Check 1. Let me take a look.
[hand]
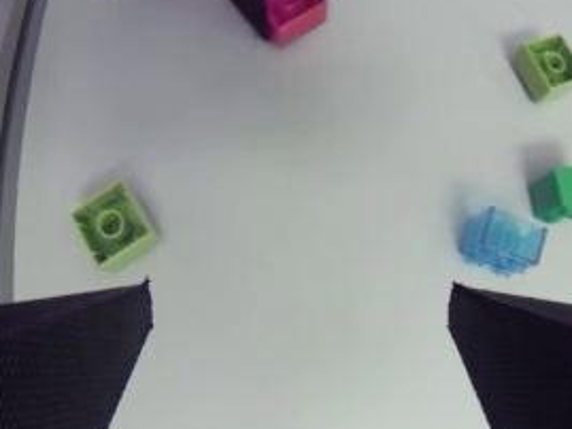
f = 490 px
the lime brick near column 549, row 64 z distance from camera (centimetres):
24
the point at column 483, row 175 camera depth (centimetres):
24
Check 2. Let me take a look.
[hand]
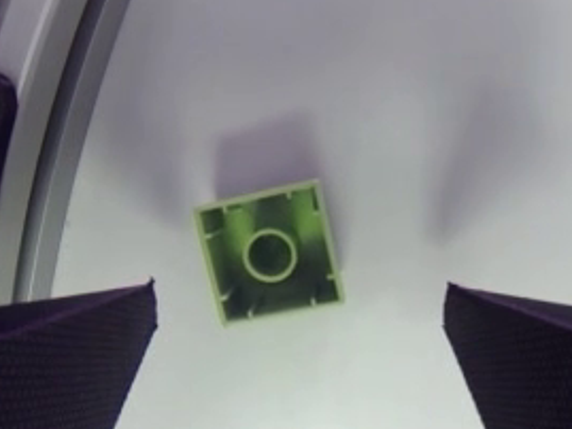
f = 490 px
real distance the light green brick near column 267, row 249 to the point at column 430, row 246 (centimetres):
5
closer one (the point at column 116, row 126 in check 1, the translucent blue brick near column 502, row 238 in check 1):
translucent blue brick near column 502, row 238 in check 1
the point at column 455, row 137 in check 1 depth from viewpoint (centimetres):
25
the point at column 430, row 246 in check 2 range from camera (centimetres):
14
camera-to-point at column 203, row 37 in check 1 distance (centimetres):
26
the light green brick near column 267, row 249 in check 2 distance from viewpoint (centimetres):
12
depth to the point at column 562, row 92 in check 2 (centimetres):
13
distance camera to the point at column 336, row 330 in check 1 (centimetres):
23
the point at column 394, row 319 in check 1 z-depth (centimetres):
23
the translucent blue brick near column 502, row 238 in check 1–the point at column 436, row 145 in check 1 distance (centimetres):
7
